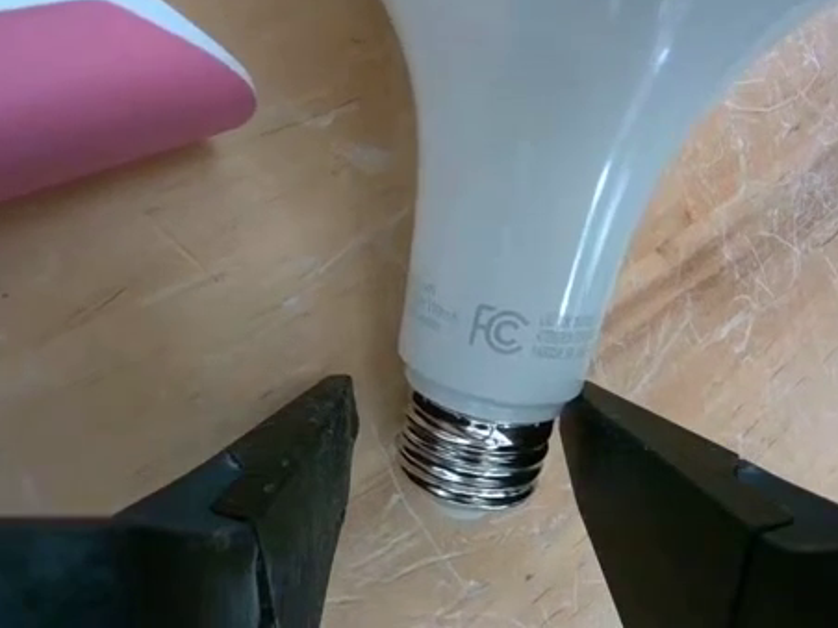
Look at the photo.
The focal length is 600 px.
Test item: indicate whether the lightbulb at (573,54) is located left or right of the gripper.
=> Right
